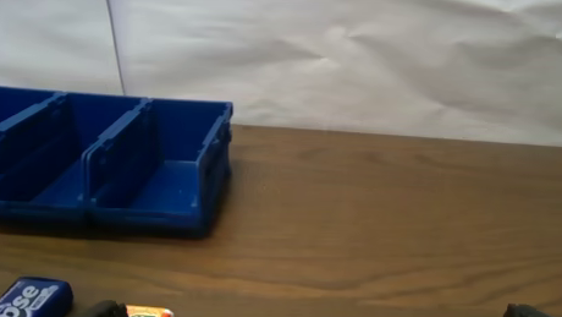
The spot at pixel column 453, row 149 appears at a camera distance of 546mm.
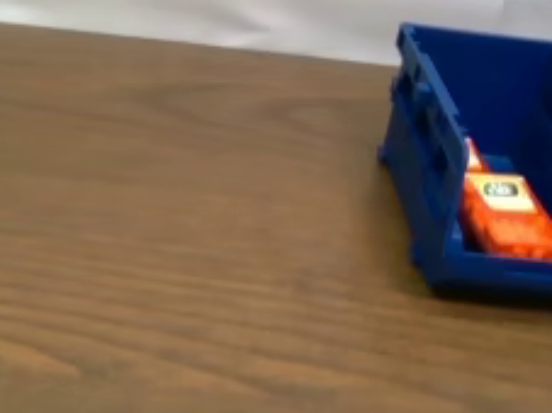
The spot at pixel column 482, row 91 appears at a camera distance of 494mm.
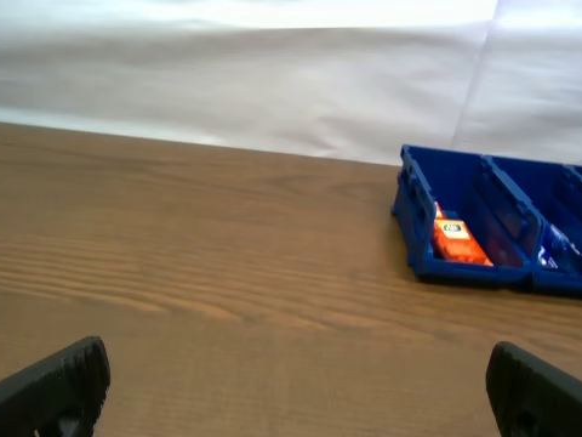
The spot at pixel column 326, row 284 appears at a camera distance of 369mm.
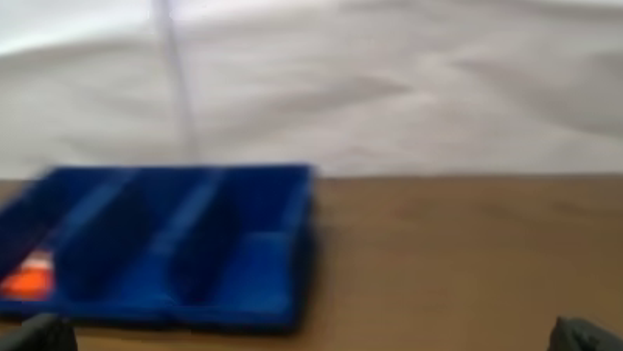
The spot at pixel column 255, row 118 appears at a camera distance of 610mm.
